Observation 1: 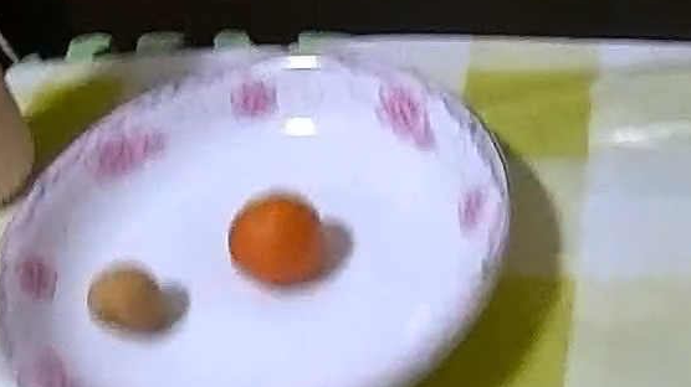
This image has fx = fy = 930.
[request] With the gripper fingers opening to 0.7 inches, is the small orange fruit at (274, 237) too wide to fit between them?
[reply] Yes.
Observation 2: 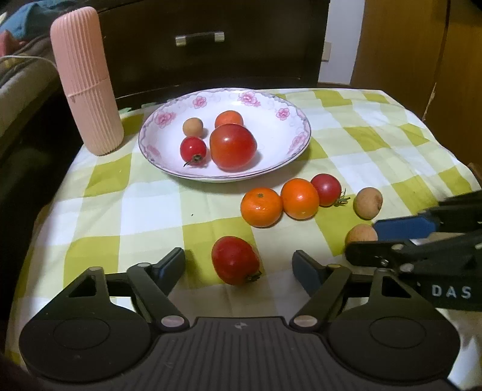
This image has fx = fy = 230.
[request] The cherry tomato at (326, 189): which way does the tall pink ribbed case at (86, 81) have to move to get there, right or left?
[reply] Right.
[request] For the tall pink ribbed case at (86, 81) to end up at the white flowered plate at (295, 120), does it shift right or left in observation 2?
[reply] Right.
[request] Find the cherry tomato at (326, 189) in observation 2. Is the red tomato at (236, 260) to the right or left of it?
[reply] Left.
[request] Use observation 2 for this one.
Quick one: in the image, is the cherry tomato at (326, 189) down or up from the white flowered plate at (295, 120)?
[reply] Down.
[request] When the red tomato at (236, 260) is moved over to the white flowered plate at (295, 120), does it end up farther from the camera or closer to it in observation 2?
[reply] Farther.
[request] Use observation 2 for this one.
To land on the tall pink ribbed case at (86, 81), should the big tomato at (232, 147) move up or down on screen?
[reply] Up.
